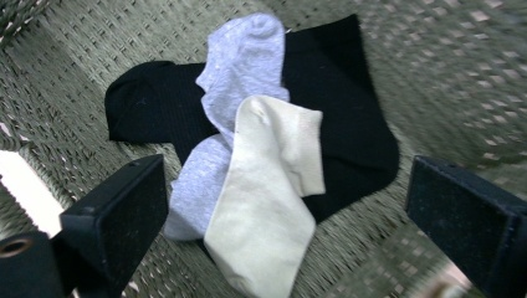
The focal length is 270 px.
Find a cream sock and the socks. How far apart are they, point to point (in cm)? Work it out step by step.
Cream sock: pixel (267, 205), depth ~ 20.1 cm
Socks: pixel (286, 205), depth ~ 19.8 cm
Offset in the image plane ~ 1.4 cm
Depth offset = 20.1 - 19.8 = 0.3 cm
Straight-line distance = sqrt(offset in the image plane**2 + depth offset**2) = sqrt(1.4**2 + 0.3**2) = 1.4 cm
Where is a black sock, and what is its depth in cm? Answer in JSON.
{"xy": [347, 117], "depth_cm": 22.2}
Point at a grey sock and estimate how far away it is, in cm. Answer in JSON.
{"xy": [240, 61], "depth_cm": 22.1}
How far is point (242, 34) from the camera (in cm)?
22.0
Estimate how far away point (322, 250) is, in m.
0.222
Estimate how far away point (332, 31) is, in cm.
22.6
